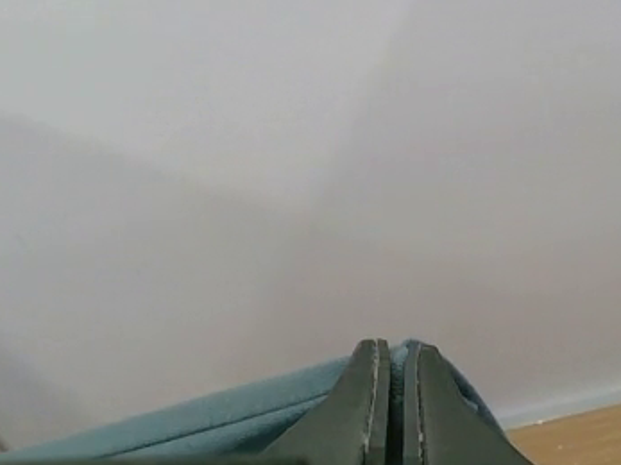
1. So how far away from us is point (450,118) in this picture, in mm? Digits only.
787
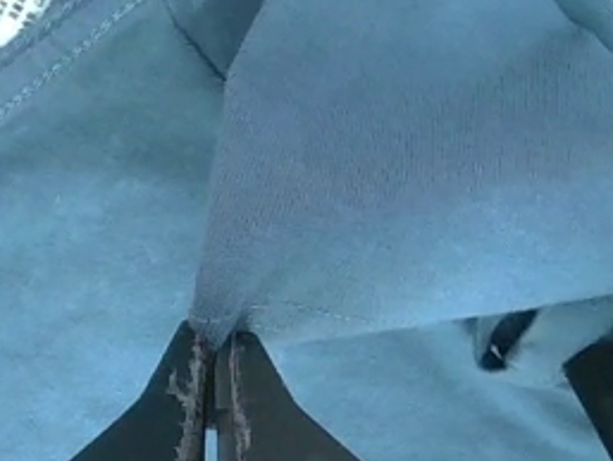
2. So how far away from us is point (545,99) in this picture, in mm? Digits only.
184
